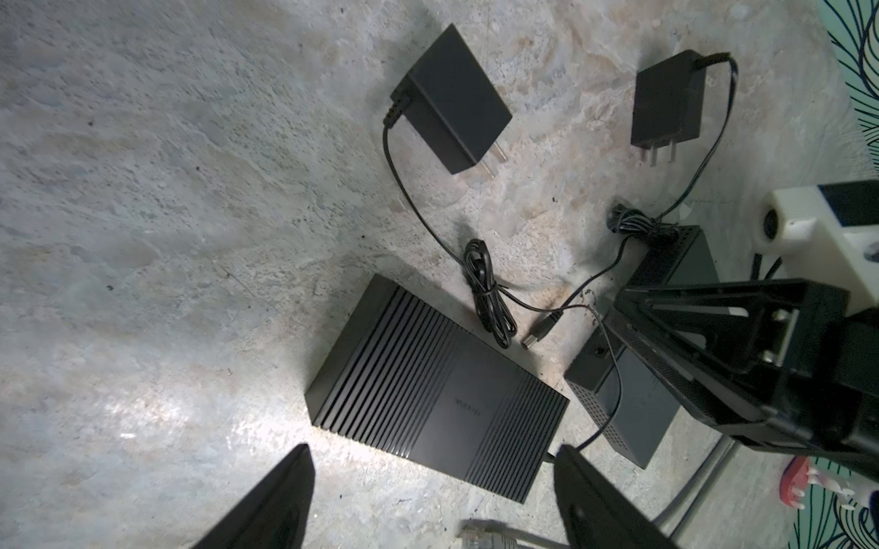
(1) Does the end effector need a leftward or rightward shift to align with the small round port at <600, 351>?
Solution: Right.
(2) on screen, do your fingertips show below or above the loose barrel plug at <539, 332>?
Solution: Below.
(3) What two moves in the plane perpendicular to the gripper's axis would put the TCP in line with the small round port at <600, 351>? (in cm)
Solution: 12.2 cm to the right, then 5.2 cm down.
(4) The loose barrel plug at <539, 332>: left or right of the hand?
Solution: Right.
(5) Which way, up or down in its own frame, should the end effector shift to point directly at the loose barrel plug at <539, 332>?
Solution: Down.
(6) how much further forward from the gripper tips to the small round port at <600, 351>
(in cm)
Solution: 11.3 cm.
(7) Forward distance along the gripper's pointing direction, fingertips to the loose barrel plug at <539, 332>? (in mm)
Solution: 107 mm.
